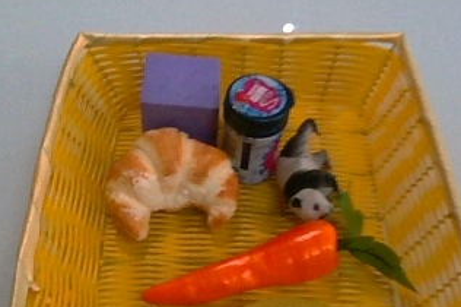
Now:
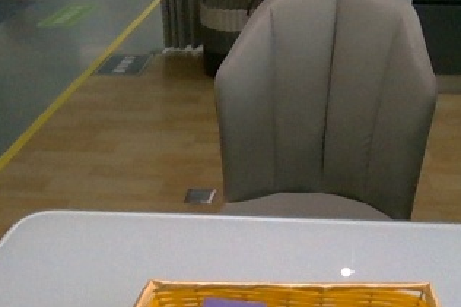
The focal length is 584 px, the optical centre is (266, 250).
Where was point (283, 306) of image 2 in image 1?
[238, 61]
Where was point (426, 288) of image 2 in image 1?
[399, 40]
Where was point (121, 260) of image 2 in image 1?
[41, 10]
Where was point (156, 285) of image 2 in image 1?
[88, 39]
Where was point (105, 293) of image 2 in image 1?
[27, 50]
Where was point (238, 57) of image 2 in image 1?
out of view
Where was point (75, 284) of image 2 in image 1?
out of view
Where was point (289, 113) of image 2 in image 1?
out of view
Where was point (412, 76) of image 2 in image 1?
out of view
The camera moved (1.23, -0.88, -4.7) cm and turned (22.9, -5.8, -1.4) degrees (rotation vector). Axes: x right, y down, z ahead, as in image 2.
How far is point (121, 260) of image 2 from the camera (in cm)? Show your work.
Same point in image 1: (41, 10)
Lens distortion: small
With the camera's turn undone = (41, 10) rotated by (-22.9, 5.8, 1.4) degrees = (124, 255)
Parallax in y = 255 - 260 = -5 px, too small to triangulate
Estimated depth ~ 72.7 cm
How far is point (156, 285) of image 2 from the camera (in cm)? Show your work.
Same point in image 1: (88, 39)
Lens distortion: small
With the camera's turn undone = (88, 39) rotated by (-22.9, 5.8, 1.4) degrees = (162, 280)
Parallax in x = 162 - 156 = 6 px, too small to triangulate
Estimated depth ~ 55.8 cm
